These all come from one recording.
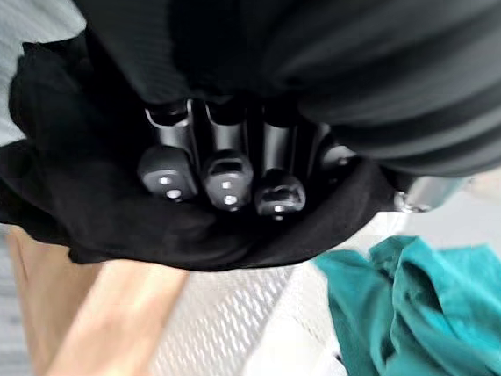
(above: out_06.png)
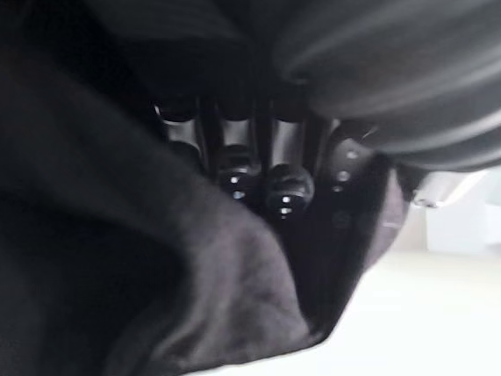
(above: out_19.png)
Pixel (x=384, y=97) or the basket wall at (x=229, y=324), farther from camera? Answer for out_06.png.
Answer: The basket wall at (x=229, y=324)
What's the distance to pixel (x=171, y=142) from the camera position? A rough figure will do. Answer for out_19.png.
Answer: 79 mm
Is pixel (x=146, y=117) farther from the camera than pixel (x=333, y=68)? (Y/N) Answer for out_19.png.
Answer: Y
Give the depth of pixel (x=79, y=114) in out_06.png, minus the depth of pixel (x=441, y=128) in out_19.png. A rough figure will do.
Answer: 32 mm
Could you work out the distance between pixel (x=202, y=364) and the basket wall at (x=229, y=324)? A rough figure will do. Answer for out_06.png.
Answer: 50 mm
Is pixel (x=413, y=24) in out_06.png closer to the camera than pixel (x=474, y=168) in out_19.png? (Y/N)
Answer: Y
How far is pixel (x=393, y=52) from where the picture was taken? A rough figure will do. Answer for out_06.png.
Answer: 51 mm
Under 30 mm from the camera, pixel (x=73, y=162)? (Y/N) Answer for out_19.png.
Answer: N
